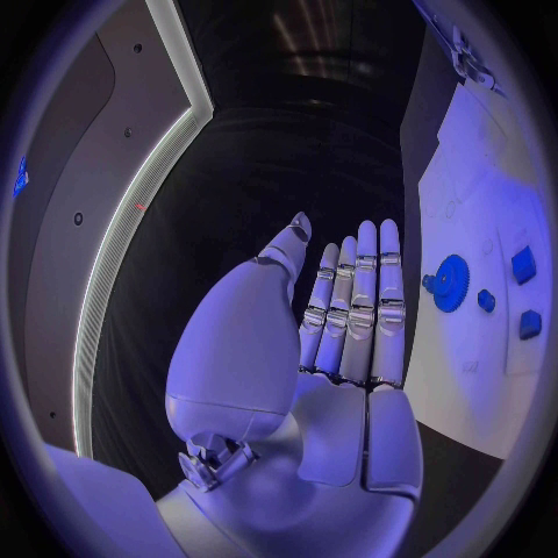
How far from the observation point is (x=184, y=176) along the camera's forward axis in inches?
40.31

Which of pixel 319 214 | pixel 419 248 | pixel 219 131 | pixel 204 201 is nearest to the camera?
pixel 419 248

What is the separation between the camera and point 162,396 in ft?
2.07

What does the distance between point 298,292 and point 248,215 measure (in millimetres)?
410

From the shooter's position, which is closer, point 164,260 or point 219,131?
point 164,260

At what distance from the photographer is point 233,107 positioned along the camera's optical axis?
1.17 metres

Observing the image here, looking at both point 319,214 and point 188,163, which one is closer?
point 319,214

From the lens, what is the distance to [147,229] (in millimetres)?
955

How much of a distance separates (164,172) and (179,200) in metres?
0.55

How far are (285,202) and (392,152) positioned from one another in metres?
0.74

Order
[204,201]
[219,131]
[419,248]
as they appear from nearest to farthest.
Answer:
[419,248], [204,201], [219,131]

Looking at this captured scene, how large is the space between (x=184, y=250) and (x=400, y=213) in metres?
1.16

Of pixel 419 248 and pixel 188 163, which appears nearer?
pixel 419 248

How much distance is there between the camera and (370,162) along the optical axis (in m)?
0.72

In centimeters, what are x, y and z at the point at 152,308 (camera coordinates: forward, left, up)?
(76.5, 77.0, -13.6)

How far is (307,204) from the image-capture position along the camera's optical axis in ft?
2.38

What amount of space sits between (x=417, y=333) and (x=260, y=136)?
3.932ft

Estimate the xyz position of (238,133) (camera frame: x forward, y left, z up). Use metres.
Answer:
(1.009, 0.329, 0.915)

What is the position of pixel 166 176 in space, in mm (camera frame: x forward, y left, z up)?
(1116, 1049, 765)

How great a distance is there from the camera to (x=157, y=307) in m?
0.76

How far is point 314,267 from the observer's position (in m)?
0.64

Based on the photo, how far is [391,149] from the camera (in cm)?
72.3

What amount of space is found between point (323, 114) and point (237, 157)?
26.27 inches
